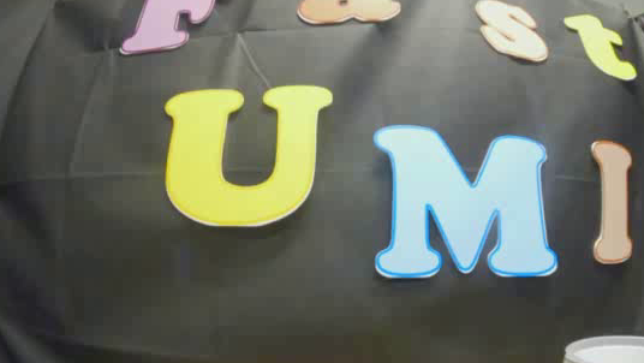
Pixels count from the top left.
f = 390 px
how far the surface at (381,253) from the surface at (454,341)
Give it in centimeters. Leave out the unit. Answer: 24.0
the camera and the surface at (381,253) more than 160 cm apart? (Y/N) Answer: N.
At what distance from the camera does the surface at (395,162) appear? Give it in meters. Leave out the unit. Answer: 0.686
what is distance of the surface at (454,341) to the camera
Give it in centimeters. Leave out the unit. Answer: 61.4
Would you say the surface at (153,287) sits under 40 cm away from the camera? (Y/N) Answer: N.
